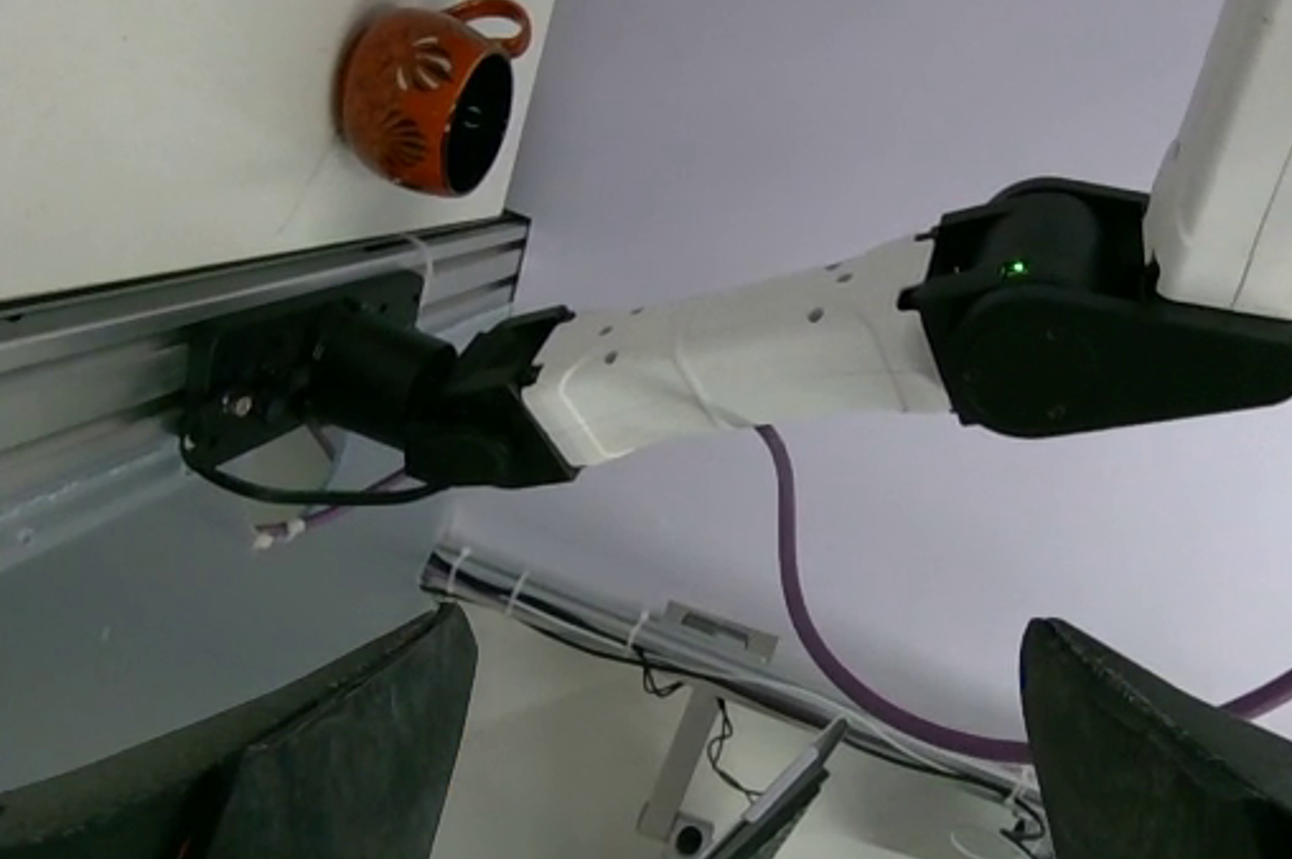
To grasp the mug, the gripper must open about 0.085 meters.
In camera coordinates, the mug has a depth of 0.438 meters.
